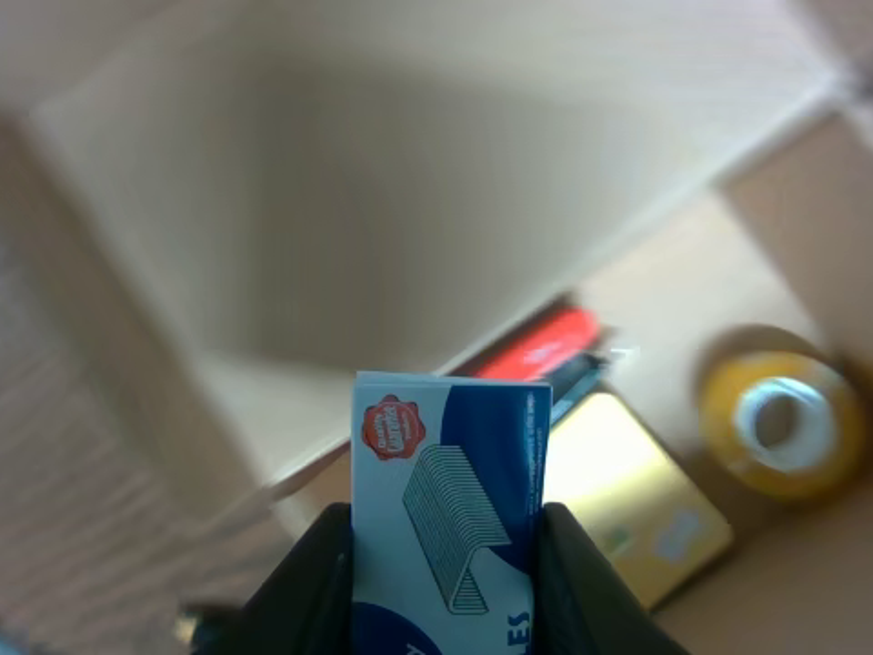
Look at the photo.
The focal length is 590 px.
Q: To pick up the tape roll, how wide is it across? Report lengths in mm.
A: 61 mm
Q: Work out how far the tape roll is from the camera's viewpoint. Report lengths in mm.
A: 234 mm
